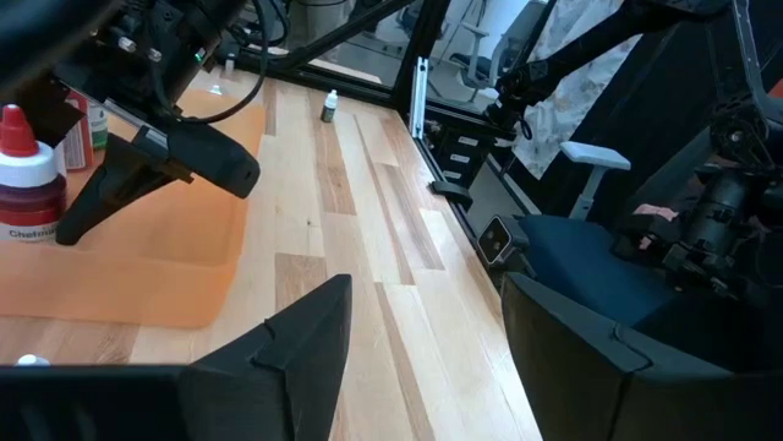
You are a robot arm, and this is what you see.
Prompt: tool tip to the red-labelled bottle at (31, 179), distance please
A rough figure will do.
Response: roughly 24 centimeters

